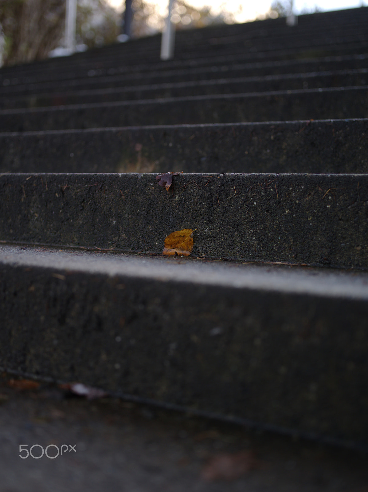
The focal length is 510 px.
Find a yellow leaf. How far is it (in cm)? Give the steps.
Position in the image: (179, 242)
Endpoints: (162, 253), (196, 230)
Apparent size = sqrt((196 - 162)^2 + (253 - 230)^2) = 41 px
Real size ≈ 6.6 cm
Distance = focal length * real size / apparent size = 510 * 6.6 / 41 = 82.1 cm
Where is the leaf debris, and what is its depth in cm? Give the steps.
Position in the image: (229, 466)
Endpoints: (201, 474), (255, 459)
Apparent size = sqrt((255 - 201)^2 + (474 - 459)^2) = 56 px
Real size ≈ 5.4 cm
Distance = focal length * real size / apparent size = 510 * 5.4 / 56 = 49.2 cm
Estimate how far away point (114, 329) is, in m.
0.613
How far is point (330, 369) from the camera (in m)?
0.525
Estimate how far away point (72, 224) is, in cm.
90.5
